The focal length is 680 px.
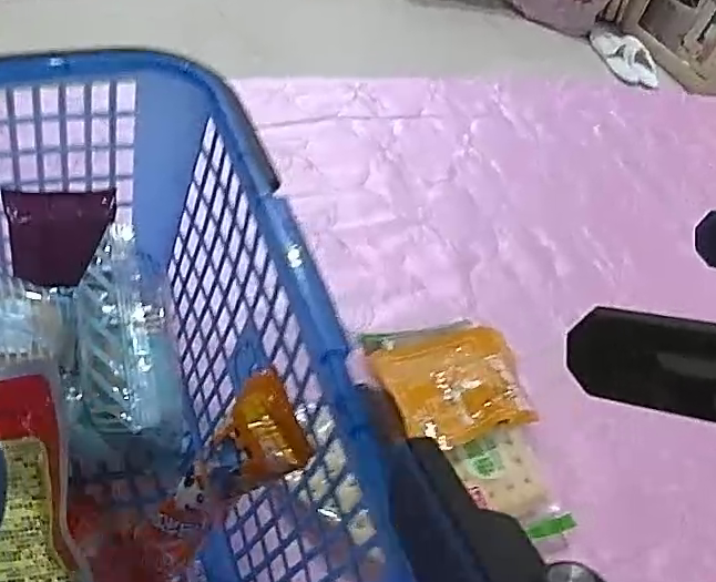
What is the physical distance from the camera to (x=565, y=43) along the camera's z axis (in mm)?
1831

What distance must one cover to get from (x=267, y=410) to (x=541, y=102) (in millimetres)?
486

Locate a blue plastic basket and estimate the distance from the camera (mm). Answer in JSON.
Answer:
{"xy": [284, 233], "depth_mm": 220}

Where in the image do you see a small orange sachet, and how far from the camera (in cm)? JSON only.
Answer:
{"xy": [264, 422], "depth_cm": 20.3}

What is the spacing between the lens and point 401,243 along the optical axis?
0.422 meters

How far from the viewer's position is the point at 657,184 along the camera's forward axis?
56.8 cm

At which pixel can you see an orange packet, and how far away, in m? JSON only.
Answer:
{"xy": [452, 377], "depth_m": 0.339}

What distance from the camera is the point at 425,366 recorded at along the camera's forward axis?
339 mm

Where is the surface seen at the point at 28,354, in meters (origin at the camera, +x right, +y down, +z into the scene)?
(-0.127, 0.026, 0.241)

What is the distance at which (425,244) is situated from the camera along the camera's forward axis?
426 millimetres

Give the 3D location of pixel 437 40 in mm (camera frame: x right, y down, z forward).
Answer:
(215, -605, 1594)

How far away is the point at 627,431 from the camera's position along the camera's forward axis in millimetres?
376

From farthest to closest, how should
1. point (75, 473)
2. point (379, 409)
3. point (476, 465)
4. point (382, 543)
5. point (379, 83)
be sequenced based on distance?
point (379, 83)
point (476, 465)
point (75, 473)
point (379, 409)
point (382, 543)

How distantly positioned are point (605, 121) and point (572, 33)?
1.468m

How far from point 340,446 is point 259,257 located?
7.6 centimetres

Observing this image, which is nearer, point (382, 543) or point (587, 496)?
point (382, 543)

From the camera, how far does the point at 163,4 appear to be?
4.529 ft

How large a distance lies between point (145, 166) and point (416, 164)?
0.761ft

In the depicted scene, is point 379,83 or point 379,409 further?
point 379,83

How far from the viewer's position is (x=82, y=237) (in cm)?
29.6

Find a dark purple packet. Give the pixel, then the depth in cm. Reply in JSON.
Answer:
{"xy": [60, 230], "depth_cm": 29.1}
